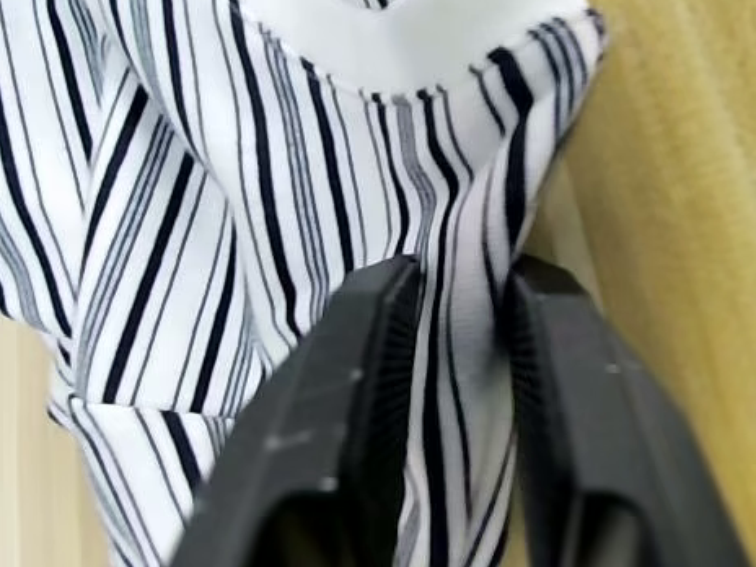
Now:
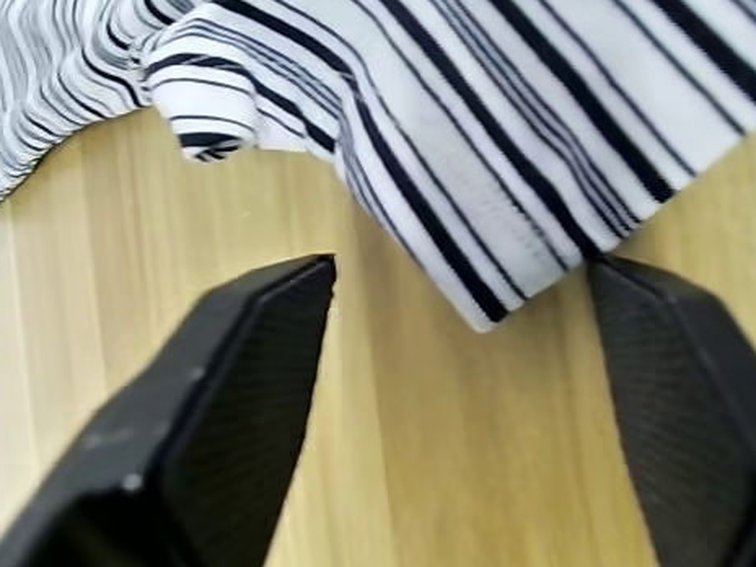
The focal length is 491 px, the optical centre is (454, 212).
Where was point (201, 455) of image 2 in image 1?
on the gripper
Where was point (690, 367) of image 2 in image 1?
on the gripper
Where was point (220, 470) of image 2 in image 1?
on the gripper
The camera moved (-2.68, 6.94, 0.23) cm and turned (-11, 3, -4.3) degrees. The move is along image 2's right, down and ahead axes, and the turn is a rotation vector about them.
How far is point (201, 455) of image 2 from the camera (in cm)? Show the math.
Same point in image 1: it moves with the camera, so can't triangulate
Depth: about 5.7 cm
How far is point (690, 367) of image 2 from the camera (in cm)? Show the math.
Same point in image 1: it moves with the camera, so can't triangulate
Depth: about 6.2 cm
